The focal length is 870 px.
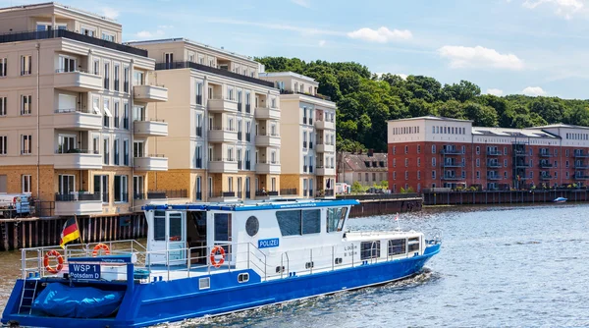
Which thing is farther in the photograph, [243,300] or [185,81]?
[185,81]

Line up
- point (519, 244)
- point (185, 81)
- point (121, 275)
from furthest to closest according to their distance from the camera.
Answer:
point (185, 81) > point (519, 244) > point (121, 275)

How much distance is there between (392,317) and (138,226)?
38110mm

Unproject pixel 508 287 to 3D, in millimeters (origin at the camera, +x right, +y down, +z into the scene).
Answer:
(9853, 5659, 40156)

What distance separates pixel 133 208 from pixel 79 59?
39.0 feet

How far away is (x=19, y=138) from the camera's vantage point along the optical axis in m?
62.2

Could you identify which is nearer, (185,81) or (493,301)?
(493,301)

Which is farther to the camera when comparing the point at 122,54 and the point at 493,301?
the point at 122,54

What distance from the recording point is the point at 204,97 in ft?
254

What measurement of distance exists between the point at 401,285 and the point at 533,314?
719 cm

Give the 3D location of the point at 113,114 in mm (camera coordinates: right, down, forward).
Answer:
(-13765, -3768, 66438)

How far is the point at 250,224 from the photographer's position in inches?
1271

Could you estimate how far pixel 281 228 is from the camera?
33688 mm

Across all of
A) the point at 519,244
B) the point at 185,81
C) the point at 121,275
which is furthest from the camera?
the point at 185,81

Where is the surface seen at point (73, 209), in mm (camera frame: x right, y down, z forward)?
(-15170, 3128, 59906)

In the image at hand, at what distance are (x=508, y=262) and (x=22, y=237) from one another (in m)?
30.1

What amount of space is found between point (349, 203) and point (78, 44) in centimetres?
3219

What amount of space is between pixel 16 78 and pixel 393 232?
33.6 m

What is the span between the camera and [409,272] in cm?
4078

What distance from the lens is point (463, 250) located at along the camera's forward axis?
56.9 m

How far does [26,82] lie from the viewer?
62.0 m

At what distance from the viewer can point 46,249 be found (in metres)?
52.1

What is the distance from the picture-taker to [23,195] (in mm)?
59344
